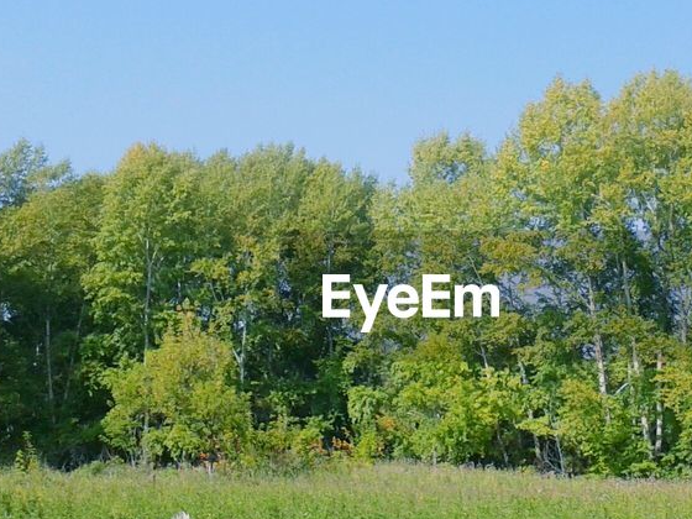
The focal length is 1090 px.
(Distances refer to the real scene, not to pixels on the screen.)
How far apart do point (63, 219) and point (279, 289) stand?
773 centimetres

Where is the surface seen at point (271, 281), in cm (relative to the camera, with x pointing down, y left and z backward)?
(73, 240, -3701)

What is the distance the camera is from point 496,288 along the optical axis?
31306 mm

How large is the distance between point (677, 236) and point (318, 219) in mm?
14169

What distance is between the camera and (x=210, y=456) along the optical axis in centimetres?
2814

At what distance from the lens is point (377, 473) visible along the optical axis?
72.7ft

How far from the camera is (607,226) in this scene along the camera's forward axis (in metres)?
30.0

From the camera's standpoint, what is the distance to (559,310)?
31.1 meters

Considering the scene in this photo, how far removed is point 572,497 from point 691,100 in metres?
17.1

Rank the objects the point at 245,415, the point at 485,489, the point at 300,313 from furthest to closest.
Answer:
the point at 300,313
the point at 245,415
the point at 485,489

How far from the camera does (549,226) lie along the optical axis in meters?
31.7

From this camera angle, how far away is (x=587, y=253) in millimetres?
30071

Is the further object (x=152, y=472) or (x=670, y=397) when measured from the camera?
(x=670, y=397)

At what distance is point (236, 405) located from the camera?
83.9ft

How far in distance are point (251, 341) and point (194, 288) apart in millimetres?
2603

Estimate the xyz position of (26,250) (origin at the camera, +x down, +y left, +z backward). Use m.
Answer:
(-0.26, 10.15, -37.34)

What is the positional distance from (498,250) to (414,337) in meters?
4.10

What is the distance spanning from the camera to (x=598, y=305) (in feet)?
101

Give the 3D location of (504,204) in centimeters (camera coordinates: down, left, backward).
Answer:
(-165, -476, -3254)

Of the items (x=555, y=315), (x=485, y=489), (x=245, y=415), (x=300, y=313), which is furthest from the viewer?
(x=300, y=313)

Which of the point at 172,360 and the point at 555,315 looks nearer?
the point at 172,360

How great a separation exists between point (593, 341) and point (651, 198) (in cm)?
441

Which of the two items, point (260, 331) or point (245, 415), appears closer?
point (245, 415)
